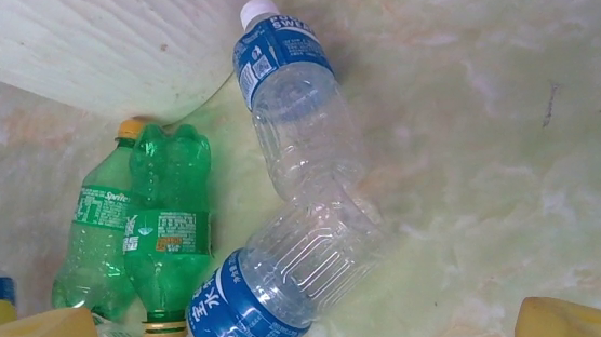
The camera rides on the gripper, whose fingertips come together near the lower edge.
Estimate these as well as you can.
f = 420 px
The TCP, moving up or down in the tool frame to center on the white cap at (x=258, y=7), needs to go four centimetres up.
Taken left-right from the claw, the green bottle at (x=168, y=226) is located nine centimetres to the left.
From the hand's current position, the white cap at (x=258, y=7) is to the left.
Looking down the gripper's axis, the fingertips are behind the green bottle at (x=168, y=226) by seventeen centimetres.
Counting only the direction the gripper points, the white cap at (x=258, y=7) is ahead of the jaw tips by twenty-seven centimetres.
